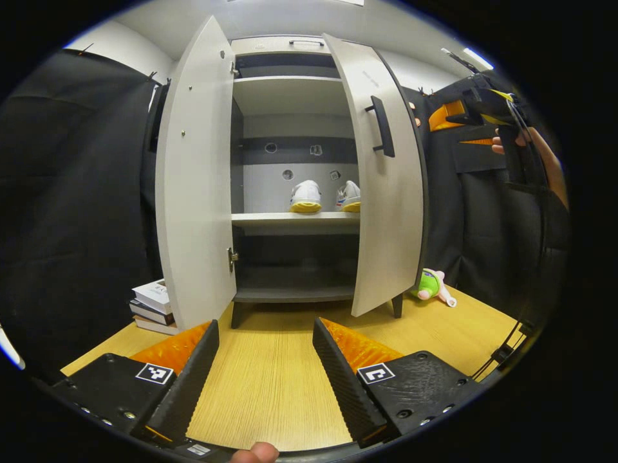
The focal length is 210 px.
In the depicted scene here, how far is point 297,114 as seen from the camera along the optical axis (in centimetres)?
65.0

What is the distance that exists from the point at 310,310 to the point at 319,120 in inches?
29.00

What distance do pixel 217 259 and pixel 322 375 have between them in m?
0.32

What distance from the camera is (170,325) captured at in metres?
0.36

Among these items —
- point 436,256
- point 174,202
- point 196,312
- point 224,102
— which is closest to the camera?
point 174,202

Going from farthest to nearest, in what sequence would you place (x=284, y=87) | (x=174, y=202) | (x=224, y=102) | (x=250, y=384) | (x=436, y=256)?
(x=436, y=256), (x=284, y=87), (x=224, y=102), (x=250, y=384), (x=174, y=202)

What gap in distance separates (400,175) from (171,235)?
1.323 ft

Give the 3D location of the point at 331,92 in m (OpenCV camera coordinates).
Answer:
(0.094, -0.474, 0.490)

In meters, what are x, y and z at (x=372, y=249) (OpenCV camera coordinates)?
(0.106, 0.033, 0.328)

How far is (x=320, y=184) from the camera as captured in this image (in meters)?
0.71

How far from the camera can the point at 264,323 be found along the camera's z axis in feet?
1.57

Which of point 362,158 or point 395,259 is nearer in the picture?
point 362,158

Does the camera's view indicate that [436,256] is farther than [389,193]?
Yes

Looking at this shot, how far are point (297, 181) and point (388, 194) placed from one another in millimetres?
415

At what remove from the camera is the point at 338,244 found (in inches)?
27.14

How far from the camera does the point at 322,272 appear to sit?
1.880 feet

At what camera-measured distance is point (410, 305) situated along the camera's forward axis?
0.55 metres

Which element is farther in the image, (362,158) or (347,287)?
(347,287)

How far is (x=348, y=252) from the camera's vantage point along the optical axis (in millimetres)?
699

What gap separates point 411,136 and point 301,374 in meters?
0.64

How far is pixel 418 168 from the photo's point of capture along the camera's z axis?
43.0 centimetres

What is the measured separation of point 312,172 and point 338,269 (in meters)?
0.38

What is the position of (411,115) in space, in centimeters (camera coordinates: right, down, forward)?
(29.0, -34.3, 41.4)
